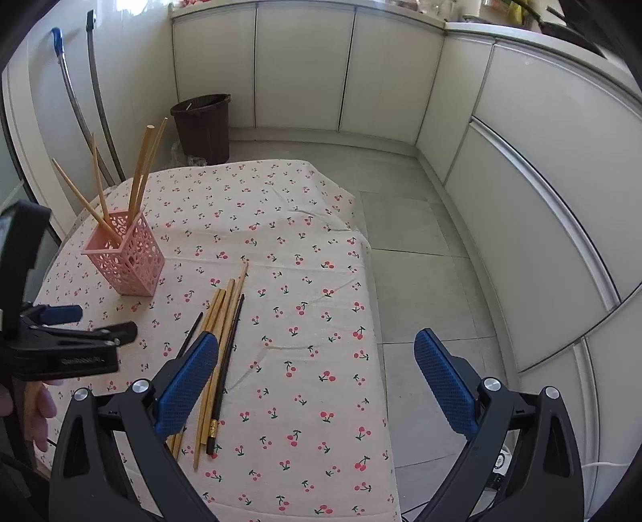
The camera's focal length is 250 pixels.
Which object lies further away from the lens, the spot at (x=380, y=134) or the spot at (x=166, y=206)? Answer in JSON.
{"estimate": "spot at (x=380, y=134)"}
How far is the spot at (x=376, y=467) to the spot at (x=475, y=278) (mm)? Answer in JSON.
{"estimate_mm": 710}
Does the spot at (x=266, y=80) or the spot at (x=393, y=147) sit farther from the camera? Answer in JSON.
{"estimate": "spot at (x=393, y=147)"}
